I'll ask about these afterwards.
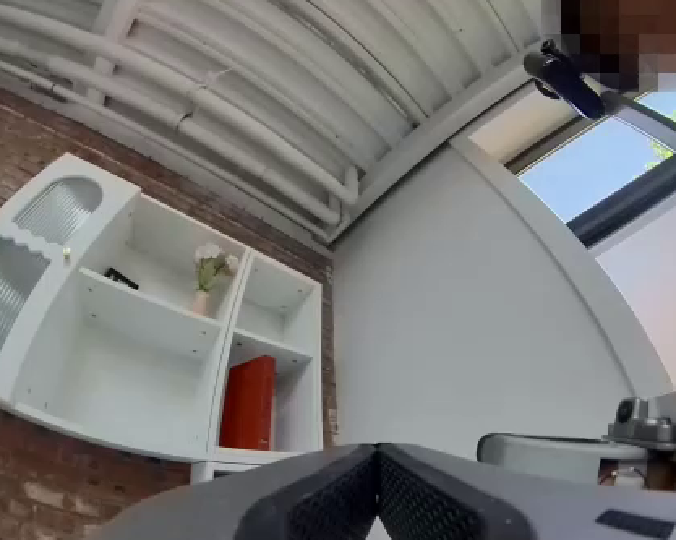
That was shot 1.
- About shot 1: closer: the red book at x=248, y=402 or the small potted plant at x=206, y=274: the red book
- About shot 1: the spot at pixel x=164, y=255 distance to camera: 834 mm
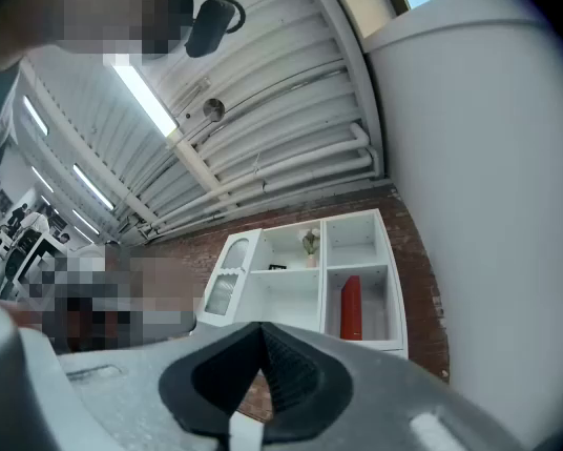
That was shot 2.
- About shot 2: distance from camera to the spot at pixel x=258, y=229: 1086 mm
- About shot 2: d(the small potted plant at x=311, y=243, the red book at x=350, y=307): 414 mm
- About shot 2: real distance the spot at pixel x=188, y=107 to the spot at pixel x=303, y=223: 1823 mm
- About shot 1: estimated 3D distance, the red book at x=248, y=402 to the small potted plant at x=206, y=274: 412 mm
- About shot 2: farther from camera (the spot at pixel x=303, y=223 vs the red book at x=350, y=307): the spot at pixel x=303, y=223
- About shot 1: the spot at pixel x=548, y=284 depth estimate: 597 mm
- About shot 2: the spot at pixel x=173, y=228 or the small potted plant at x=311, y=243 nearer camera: the small potted plant at x=311, y=243
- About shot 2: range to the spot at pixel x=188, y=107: 1413 mm
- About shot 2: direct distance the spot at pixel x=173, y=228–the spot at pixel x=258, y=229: 2179 mm
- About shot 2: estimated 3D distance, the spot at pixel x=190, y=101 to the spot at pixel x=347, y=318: 2301 mm
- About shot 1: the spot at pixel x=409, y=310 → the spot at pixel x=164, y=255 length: 988 mm
